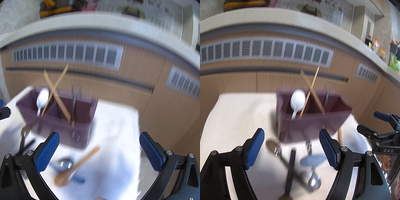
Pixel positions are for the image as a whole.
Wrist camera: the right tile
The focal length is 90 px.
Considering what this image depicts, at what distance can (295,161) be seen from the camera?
18.5 cm

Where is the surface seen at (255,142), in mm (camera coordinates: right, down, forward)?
(-42, 40, 76)

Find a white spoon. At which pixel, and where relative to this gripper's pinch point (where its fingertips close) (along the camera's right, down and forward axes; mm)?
(298, 100), offset (8, -39, 86)

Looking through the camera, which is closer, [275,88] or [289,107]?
[289,107]

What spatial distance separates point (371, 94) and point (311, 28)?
0.689 m

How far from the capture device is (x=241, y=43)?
8.97 inches

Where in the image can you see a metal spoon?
(274, 146)

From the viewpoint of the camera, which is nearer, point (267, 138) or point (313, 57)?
point (267, 138)

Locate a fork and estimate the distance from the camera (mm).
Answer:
(308, 146), 227 mm

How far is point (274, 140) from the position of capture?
8.44 inches

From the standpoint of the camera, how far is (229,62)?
0.816 ft

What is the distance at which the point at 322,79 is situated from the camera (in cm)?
40.9

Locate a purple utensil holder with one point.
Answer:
[310,123]

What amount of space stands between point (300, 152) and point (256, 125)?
0.459 feet

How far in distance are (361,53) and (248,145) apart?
52.9 cm

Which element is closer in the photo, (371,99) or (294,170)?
(294,170)

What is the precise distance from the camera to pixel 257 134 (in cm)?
8.8

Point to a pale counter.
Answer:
(260, 16)

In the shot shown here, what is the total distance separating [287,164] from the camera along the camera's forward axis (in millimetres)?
172

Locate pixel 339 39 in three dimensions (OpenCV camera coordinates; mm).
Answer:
(160, -234, 289)

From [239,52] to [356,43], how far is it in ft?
1.535

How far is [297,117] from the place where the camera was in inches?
6.32

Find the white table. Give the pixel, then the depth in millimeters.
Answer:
(232, 123), 215 millimeters
